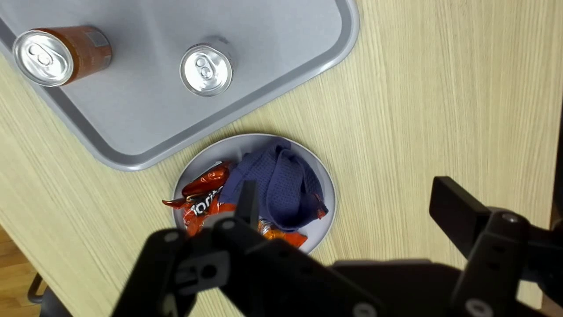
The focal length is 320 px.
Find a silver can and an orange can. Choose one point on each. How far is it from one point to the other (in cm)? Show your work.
Silver can: pixel (206, 71), depth ≈ 33.9 cm
Orange can: pixel (84, 53), depth ≈ 34.3 cm
Difference across the image ≈ 13.3 cm
Depth difference = 34.3 - 33.9 = 0.4 cm
Distance = sqrt(difference across the image^2 + depth difference^2) = sqrt(13.3^2 + 0.4^2) = 13.3 cm
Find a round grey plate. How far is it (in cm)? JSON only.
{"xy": [231, 147], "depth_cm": 48.4}
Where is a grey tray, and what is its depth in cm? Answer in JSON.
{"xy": [140, 110], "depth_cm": 45.2}
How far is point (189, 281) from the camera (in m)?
0.103
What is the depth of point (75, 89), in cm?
43.1
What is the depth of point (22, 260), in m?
1.375
